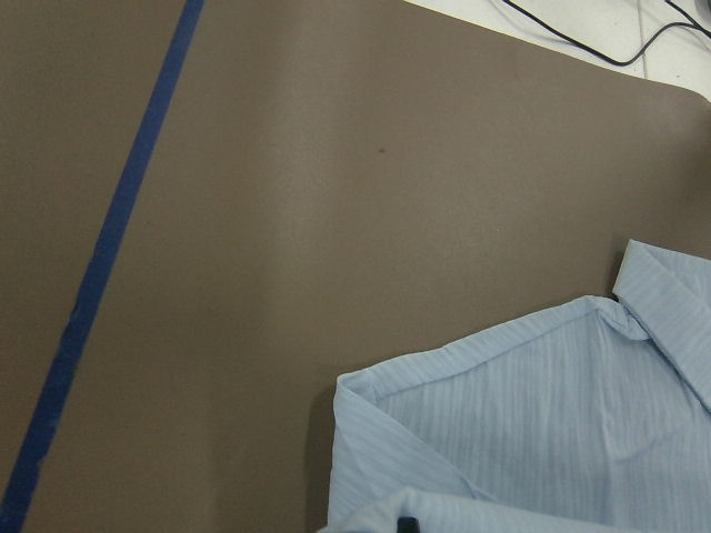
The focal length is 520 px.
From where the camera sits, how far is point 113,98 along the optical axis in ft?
0.85

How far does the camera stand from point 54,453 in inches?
7.94

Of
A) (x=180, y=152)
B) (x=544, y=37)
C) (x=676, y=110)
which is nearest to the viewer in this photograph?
(x=180, y=152)

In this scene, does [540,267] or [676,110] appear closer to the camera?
[540,267]

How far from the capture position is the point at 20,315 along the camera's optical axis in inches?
8.47

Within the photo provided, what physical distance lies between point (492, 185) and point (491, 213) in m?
0.02

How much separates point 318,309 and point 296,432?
0.06 metres

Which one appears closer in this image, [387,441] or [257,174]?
[387,441]

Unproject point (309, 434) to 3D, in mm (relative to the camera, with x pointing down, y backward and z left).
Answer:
(73, -228, 21)

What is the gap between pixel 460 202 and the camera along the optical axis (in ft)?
0.96

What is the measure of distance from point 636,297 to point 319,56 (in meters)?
0.23

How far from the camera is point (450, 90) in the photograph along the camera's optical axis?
0.32m

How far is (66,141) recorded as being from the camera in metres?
0.25

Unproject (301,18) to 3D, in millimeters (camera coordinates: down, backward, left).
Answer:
(-150, -308, 32)

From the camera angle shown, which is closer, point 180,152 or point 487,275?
point 180,152

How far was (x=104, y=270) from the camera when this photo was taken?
230 mm

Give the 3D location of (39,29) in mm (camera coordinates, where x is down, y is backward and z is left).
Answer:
(-123, -263, 162)

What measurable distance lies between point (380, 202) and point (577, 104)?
165mm

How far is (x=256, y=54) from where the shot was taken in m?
0.29

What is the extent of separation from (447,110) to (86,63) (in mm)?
199

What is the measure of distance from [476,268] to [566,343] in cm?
6.2

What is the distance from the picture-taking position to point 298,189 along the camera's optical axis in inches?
10.58

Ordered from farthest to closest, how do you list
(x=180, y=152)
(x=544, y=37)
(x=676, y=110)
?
(x=544, y=37)
(x=676, y=110)
(x=180, y=152)
